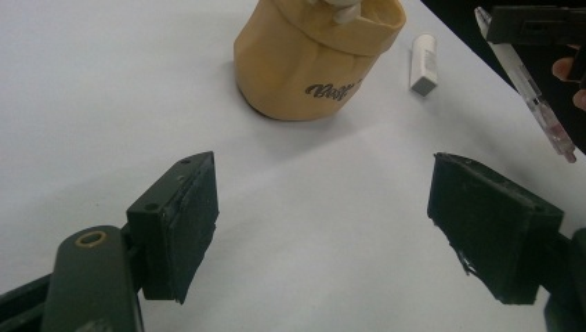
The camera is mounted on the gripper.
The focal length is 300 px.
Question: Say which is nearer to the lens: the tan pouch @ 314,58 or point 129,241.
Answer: point 129,241

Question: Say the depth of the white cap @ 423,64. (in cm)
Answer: 29.5

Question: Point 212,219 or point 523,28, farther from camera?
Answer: point 523,28

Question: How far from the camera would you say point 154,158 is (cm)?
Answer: 14.5

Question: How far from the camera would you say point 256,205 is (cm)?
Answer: 15.4

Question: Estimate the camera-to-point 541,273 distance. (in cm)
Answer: 6.7

